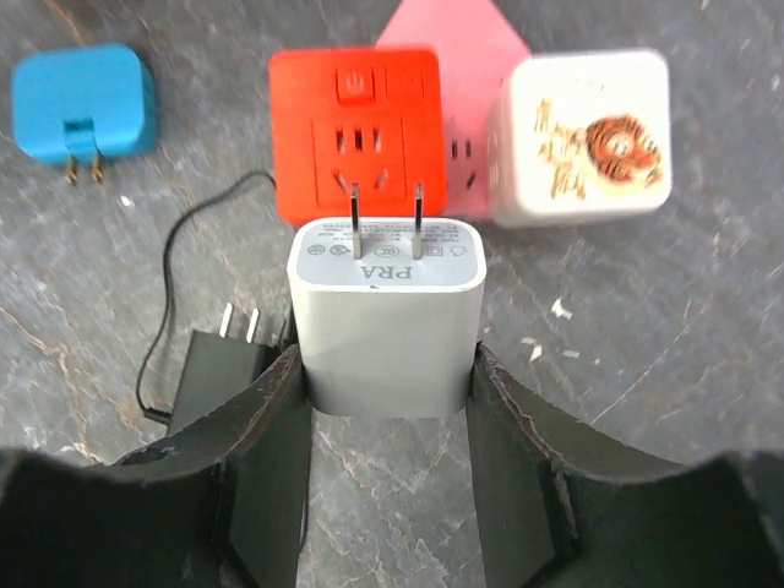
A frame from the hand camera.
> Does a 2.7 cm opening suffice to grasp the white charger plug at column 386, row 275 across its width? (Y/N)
N
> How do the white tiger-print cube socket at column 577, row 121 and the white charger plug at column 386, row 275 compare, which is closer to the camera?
white charger plug
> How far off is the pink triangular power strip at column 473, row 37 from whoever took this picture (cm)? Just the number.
24.0
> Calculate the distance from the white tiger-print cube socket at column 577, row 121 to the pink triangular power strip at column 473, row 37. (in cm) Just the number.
8.6
